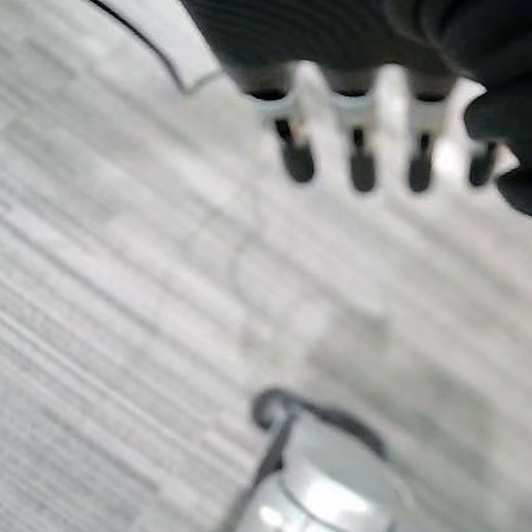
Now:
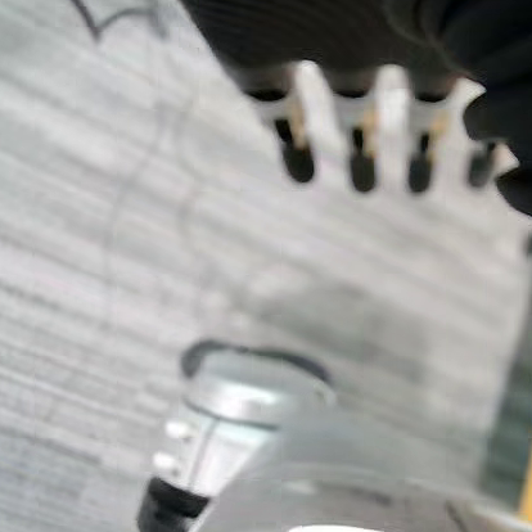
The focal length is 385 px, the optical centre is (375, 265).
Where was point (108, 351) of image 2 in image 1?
[189, 381]
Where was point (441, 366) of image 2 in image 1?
[504, 463]
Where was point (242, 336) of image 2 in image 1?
[305, 389]
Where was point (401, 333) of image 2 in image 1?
[466, 417]
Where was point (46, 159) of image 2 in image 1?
[176, 198]
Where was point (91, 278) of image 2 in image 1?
[190, 309]
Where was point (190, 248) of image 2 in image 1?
[279, 295]
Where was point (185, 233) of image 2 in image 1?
[277, 280]
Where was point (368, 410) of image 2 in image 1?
[420, 495]
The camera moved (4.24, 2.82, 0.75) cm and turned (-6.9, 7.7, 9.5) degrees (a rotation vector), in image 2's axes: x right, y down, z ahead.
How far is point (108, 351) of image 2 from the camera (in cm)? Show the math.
Same point in image 1: (189, 381)
Lens distortion: small
With the camera's turn undone = (189, 381) rotated by (6.9, -7.7, -9.5) degrees = (148, 373)
Parallax in x = 148 - 108 = 40 px
Pixels from centre = 148 - 375 = -227 px
Depth = (focal length · move right - pixels from centre · move ahead) / parallax = (385 · 4.24 - (-227) · 0.75) / 40 = (1632.4 - (-170.25)) / 40 = 1802.65 / 40 = 45.1 cm
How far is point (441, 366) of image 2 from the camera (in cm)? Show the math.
Same point in image 1: (504, 463)
Lens distortion: small
With the camera's turn undone = (504, 463) rotated by (6.9, -7.7, -9.5) degrees = (468, 384)
Parallax in x = 468 - 441 = 27 px
Pixels from centre = 468 - 375 = 93 px
Depth = (focal length · move right - pixels from centre · move ahead) / parallax = (385 · 4.24 - 93 · 0.75) / 27 = (1632.4 - 69.75) / 27 = 1562.65 / 27 = 57.9 cm
